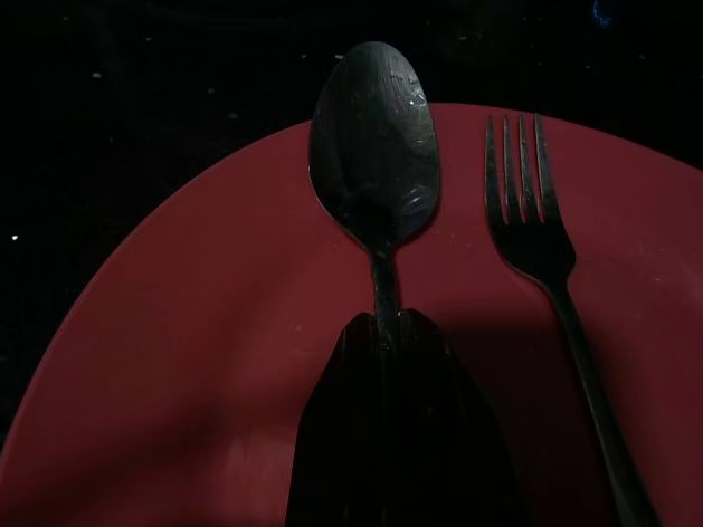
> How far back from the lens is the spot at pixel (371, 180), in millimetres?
119 millimetres
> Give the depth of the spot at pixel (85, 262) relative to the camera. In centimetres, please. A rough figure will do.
13 centimetres
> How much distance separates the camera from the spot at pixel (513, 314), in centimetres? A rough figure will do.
11 centimetres
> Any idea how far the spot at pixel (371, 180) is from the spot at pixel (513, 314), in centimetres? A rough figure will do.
5 centimetres
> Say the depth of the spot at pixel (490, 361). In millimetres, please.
108 millimetres
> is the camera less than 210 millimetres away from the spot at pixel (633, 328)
yep
